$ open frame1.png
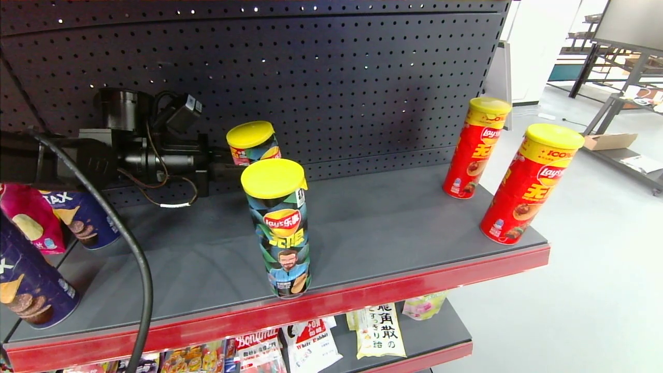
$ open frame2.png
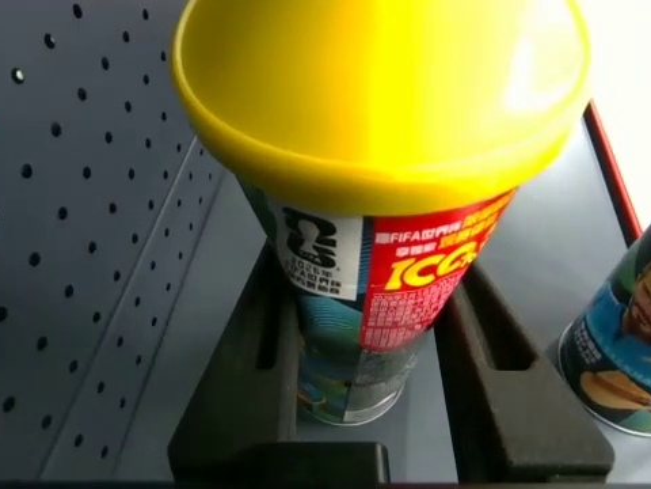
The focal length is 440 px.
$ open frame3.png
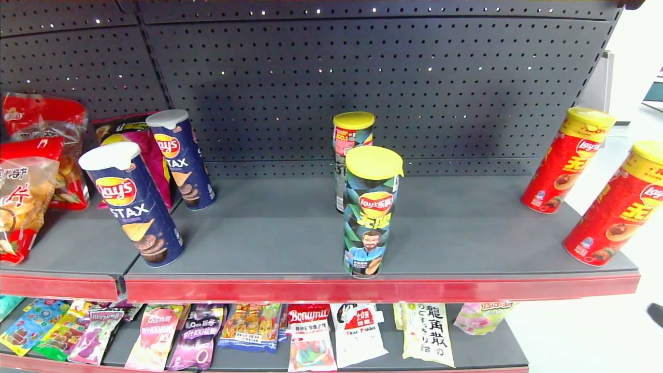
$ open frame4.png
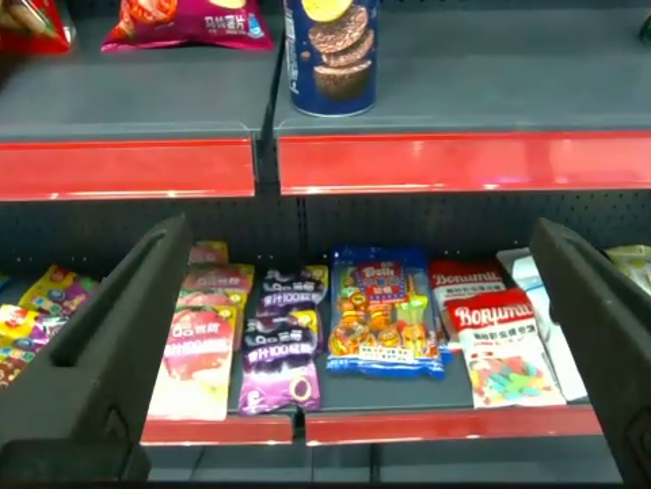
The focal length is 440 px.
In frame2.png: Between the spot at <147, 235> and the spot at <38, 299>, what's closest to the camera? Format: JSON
{"result": "spot at <38, 299>"}
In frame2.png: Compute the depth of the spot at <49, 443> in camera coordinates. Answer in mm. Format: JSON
{"result_mm": 197}
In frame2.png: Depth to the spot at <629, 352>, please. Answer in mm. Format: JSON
{"result_mm": 179}
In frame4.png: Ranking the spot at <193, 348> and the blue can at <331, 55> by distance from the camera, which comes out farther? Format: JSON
{"result": "spot at <193, 348>"}
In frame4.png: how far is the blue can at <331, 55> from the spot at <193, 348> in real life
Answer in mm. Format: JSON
{"result_mm": 470}
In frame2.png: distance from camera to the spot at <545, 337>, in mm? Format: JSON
{"result_mm": 239}
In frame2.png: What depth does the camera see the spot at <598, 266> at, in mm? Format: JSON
{"result_mm": 260}
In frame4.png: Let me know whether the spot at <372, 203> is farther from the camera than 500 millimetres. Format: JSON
{"result": true}
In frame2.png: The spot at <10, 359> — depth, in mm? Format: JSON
{"result_mm": 174}
